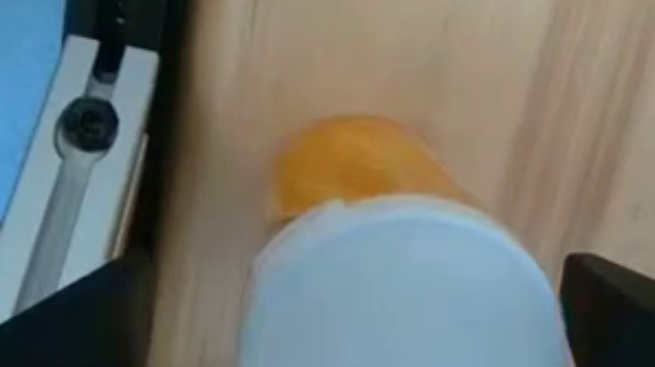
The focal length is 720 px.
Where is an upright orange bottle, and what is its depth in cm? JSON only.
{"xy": [398, 326], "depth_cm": 9.3}
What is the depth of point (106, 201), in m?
0.129
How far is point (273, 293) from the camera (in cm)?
9.2
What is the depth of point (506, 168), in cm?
15.6
